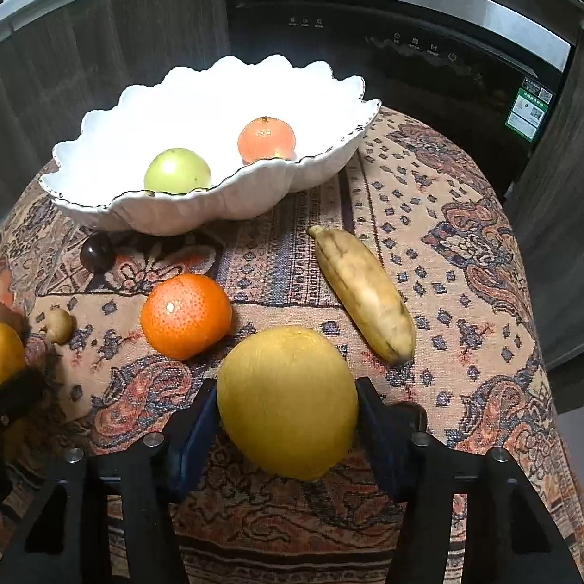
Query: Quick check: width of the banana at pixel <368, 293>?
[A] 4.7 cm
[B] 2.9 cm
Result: B
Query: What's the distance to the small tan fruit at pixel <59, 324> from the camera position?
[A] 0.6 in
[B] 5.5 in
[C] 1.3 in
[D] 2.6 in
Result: B
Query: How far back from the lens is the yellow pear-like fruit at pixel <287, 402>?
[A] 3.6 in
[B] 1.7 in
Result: A
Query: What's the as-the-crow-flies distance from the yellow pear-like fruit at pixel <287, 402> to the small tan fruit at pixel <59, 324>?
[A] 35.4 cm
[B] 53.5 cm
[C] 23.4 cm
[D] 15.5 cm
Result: D
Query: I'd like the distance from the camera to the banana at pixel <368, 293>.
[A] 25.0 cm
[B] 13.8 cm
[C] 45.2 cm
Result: B
